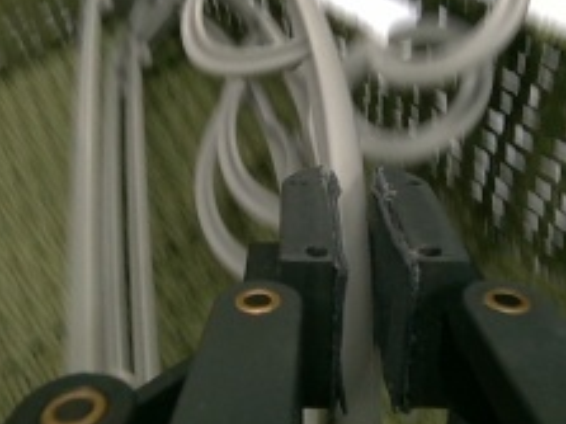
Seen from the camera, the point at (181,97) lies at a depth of 13.2 in.
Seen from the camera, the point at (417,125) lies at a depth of 10.7 in.
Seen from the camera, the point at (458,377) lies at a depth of 3.0 in.
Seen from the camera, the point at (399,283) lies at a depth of 3.2 in.
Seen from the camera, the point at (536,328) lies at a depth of 2.6 in.
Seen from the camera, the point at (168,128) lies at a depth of 12.7 in.
